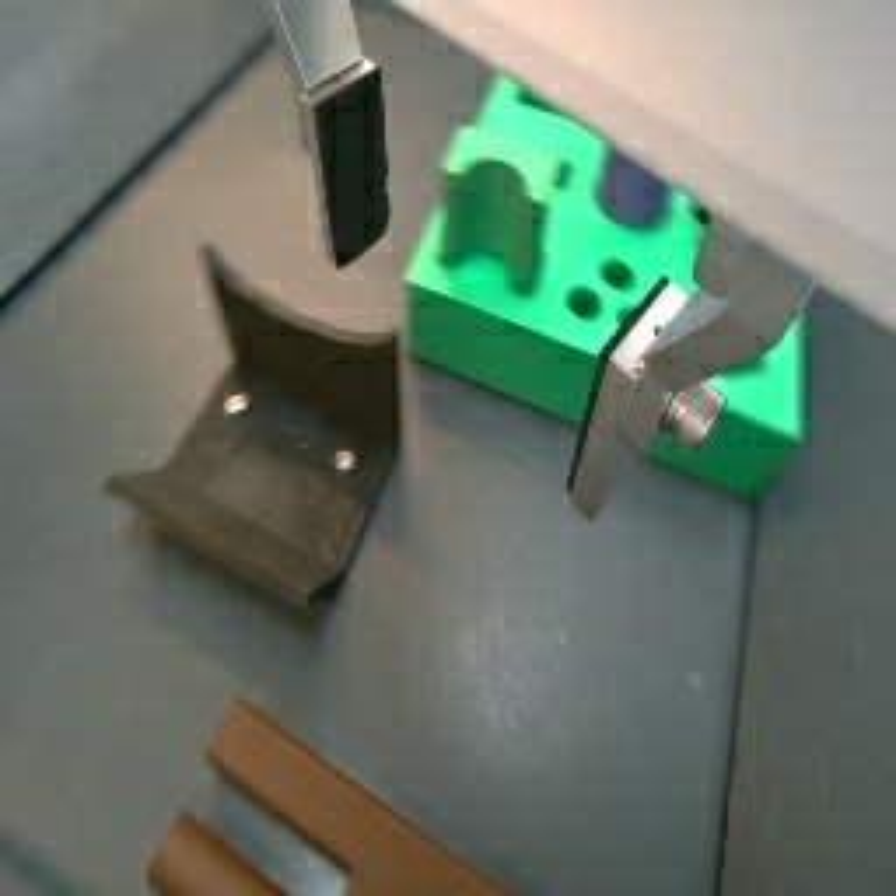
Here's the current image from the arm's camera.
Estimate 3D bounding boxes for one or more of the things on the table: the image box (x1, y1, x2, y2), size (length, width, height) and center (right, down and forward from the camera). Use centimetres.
1. black curved bracket: [108, 248, 399, 606], [11.8, 10.4, 6.2], [-10.1, 0.0, 29.6] cm

